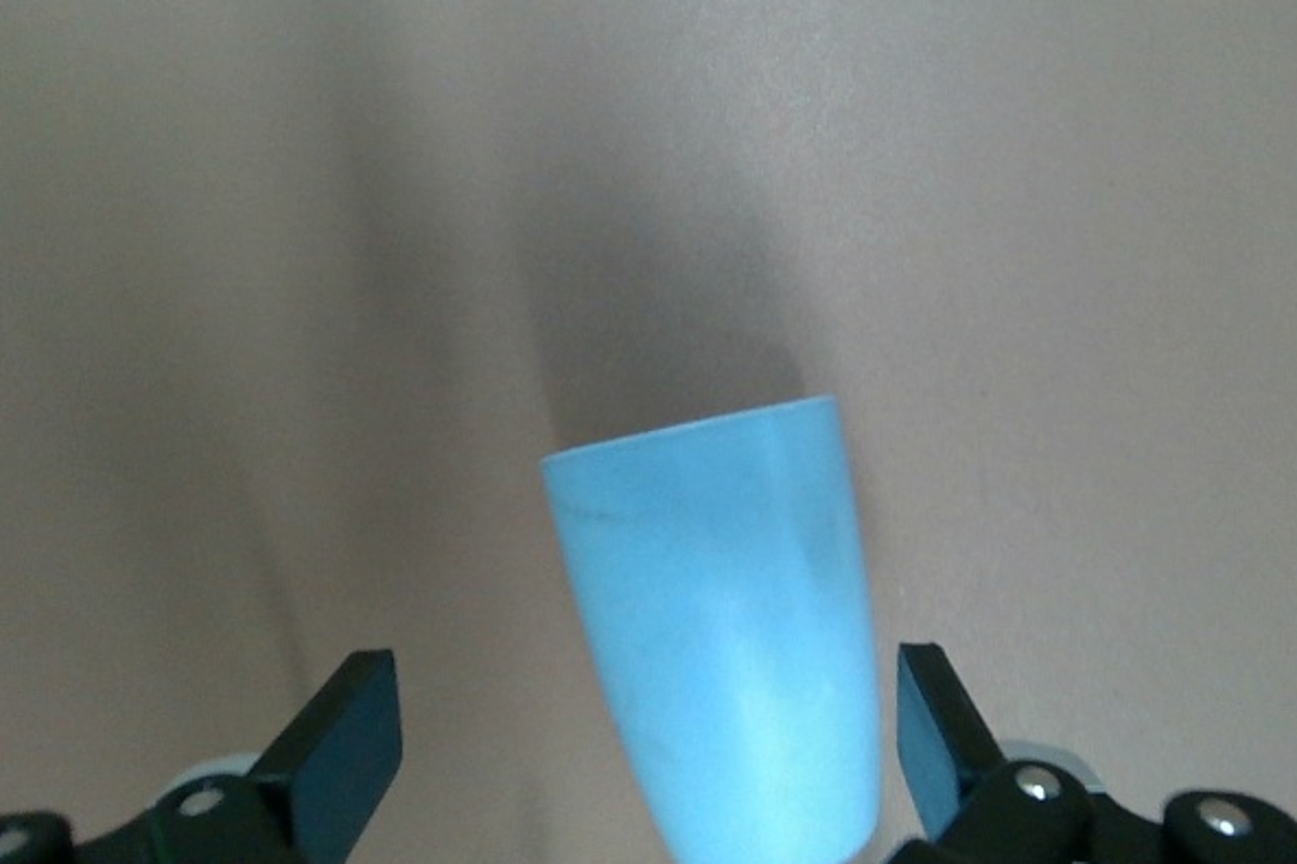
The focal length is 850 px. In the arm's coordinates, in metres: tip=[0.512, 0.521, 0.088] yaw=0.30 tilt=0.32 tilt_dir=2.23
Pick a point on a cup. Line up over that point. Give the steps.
Cup: pixel (707, 534)
Spot straight below the gripper: (661, 649)
Gap right in the picture: about 0.011 m
Gap up in the picture: about 0.024 m
Picture right, in the arm's axes = (cos(yaw), sin(yaw)) = (cos(0.30), sin(0.30)) = (0.955, 0.296)
Picture up, in the arm's axes = (-sin(yaw), cos(yaw)) = (-0.296, 0.955)
Move = gap right * picture right + gap up * picture up = 0.011 * (0.955, 0.296) + 0.024 * (-0.296, 0.955) = (0.003, 0.026) m
Goal = tip + move = (0.512, 0.521) + (0.003, 0.026) = (0.515, 0.547) m
Distance to move = sqrt(0.003^2 + 0.026^2) = 0.026 m
Lined up to begin with (within 0.02 m)? 0.026 >= 0.02, so no
